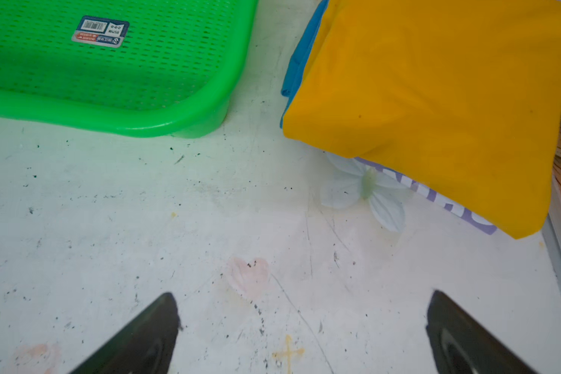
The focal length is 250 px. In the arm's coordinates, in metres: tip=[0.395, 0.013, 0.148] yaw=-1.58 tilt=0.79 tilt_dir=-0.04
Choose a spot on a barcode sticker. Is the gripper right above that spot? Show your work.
Barcode sticker: pixel (99, 32)
Going straight down, the gripper lands at: (295, 274)
Error right in the picture ≈ -0.217 m
Error up in the picture ≈ 0.235 m
Picture right, in the arm's axes = (cos(yaw), sin(yaw)) = (cos(-1.58), sin(-1.58)) = (-0.009, -1.000)
Picture up, in the arm's axes = (-sin(yaw), cos(yaw)) = (1.000, -0.009)
Move = error right * picture right + error up * picture up = -0.217 * (-0.009, -1.000) + 0.235 * (1.000, -0.009) = (0.237, 0.215) m
Goal = tip + move = (0.395, 0.013) + (0.237, 0.215) = (0.632, 0.228) m
Distance to move = sqrt(0.237^2 + 0.215^2) = 0.320 m
Lined up (within 0.02 m)? 0.320 >= 0.02, so no
